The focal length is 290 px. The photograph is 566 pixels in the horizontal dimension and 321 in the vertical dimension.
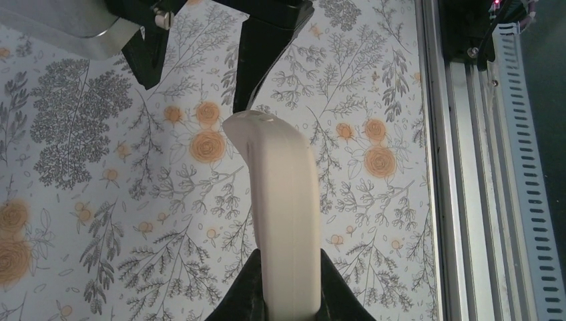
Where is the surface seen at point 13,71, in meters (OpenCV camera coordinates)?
(-0.306, -0.100, 0.324)

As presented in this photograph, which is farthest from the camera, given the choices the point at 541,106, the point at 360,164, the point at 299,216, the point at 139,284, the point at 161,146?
the point at 541,106

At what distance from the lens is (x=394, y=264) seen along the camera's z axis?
1.039ft

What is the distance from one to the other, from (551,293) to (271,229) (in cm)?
42.3

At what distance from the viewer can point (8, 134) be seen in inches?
12.03

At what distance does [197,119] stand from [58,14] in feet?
0.855

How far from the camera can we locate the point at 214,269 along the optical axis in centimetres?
29.5

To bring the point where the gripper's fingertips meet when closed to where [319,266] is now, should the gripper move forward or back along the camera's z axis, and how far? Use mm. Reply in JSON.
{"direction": "back", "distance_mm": 28}

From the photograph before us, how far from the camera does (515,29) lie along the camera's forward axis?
418 millimetres

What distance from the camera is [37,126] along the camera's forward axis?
311mm

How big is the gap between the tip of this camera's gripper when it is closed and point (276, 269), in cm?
3.4

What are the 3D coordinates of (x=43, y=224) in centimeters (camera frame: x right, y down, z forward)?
(-24.2, 6.5, 28.7)

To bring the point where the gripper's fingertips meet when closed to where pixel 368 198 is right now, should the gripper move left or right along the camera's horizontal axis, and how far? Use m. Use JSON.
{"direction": "right", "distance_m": 0.095}

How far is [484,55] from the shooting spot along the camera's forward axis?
0.391 meters

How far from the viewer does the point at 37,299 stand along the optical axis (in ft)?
0.886

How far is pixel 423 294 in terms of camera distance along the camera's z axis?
31.2 centimetres

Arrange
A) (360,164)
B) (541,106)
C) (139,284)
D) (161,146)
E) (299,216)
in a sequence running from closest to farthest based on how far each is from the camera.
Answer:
(299,216) → (139,284) → (161,146) → (360,164) → (541,106)

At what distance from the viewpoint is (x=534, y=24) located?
1.399ft

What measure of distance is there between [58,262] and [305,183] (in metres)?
0.327

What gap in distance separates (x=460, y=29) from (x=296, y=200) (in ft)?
1.486

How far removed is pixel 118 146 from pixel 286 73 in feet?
0.694

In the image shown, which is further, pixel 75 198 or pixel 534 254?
pixel 534 254

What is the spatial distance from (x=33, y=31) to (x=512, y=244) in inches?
17.46

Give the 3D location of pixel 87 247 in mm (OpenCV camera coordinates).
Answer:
(-197, 88, 286)

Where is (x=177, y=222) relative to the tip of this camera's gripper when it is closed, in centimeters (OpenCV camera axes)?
(-11.3, 3.1, 20.7)

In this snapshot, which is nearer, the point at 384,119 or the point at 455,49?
the point at 384,119

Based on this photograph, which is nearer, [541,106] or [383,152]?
[383,152]
